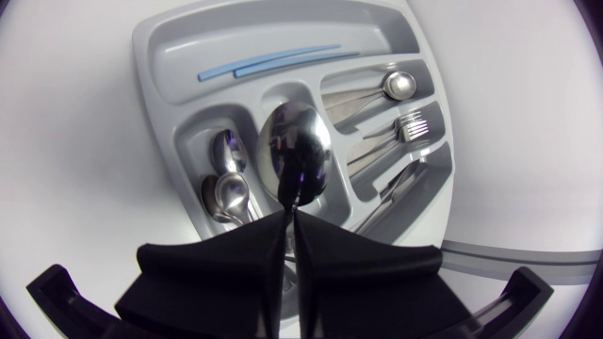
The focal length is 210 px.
<question>Give me the range from the camera to pixel column 384, row 57. Give it in cm. Return JSON.</question>
<answer>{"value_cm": 20.4}</answer>
<question>In this picture, how far from the camera is pixel column 160, row 185? Give it in cm. Return JSON.</question>
<answer>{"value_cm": 14.5}</answer>
<question>Work out whether pixel column 466, row 172 or pixel column 396, row 67 is the more distant one. Return JSON.</question>
<answer>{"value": "pixel column 466, row 172"}</answer>
<question>Could you check if pixel column 273, row 56 is closer to the camera than 36 cm? Return JSON.</question>
<answer>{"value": true}</answer>
<question>Say the depth of pixel column 461, row 91. Give it in cm. Return JSON.</question>
<answer>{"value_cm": 41.0}</answer>
<question>For this image, determine the depth of pixel column 431, row 55. Give it in cm. Return JSON.</question>
<answer>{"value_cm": 40.7}</answer>
<question>distance pixel column 273, row 56 and pixel column 384, row 57
Give it in cm. Return JSON.</question>
<answer>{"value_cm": 12.2}</answer>
